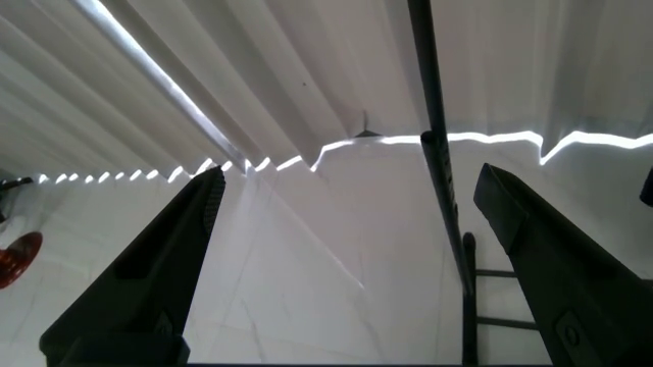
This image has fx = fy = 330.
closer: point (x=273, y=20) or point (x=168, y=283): point (x=168, y=283)
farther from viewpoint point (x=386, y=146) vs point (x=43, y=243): point (x=43, y=243)
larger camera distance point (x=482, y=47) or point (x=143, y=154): point (x=143, y=154)
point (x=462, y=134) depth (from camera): 1.25 meters
